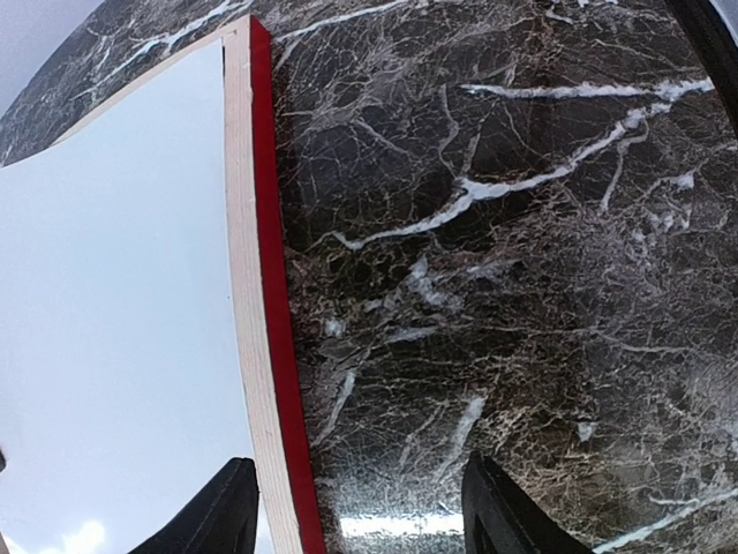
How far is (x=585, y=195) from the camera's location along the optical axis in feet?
0.43

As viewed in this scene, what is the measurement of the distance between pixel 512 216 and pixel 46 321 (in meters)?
0.34

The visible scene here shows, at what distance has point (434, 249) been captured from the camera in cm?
15.3

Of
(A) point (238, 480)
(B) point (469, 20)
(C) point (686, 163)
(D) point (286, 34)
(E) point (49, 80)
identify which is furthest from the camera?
(E) point (49, 80)

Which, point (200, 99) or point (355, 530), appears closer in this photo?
point (355, 530)

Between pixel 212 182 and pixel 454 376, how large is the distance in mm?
143

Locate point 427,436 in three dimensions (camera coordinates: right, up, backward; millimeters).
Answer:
(28, -64, -149)

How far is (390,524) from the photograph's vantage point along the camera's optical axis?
152 mm

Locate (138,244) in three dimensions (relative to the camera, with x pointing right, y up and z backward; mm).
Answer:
(-126, 19, -203)

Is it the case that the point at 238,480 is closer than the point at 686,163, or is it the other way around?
the point at 238,480

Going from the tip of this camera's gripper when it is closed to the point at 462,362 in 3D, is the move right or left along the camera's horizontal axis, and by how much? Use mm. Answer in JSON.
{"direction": "right", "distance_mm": 40}

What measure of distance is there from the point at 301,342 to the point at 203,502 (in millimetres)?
104

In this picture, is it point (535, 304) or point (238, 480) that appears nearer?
point (238, 480)

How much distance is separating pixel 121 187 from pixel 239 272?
0.12 m

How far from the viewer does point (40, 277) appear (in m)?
0.26

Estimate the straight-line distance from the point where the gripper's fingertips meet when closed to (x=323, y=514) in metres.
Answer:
0.09

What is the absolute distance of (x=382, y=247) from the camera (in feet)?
0.53

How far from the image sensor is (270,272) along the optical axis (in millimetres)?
163

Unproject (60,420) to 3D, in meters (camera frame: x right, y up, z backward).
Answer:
(-0.239, -0.114, -0.240)

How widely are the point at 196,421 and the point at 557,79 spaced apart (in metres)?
0.23

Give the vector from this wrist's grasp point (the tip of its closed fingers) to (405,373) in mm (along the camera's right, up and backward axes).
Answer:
(18, 14, -60)

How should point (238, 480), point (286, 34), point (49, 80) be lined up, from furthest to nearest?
point (49, 80)
point (286, 34)
point (238, 480)

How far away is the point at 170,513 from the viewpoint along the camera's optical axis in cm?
19.2

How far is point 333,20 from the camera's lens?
17.5cm

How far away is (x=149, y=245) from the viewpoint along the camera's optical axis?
0.20 meters

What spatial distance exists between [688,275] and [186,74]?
0.26 m

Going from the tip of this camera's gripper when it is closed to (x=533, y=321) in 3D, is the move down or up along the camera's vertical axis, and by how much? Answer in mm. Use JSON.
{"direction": "up", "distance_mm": 36}
